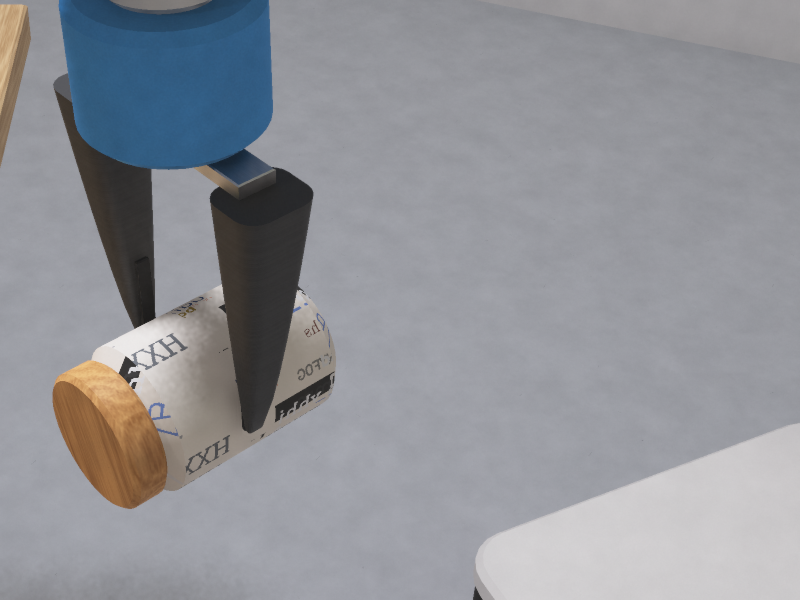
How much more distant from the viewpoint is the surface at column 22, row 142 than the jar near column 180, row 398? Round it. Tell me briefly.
Roughly 201 cm farther from the camera.
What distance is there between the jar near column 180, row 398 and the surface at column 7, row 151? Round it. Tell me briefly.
That's roughly 210 cm.
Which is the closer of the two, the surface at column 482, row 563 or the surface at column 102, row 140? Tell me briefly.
Looks like the surface at column 102, row 140.
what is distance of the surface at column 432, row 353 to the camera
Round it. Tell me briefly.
It's 215 cm away.
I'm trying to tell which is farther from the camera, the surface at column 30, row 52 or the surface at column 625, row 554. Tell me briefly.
I'd go with the surface at column 30, row 52.
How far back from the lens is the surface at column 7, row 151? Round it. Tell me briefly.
Roughly 250 cm from the viewpoint.
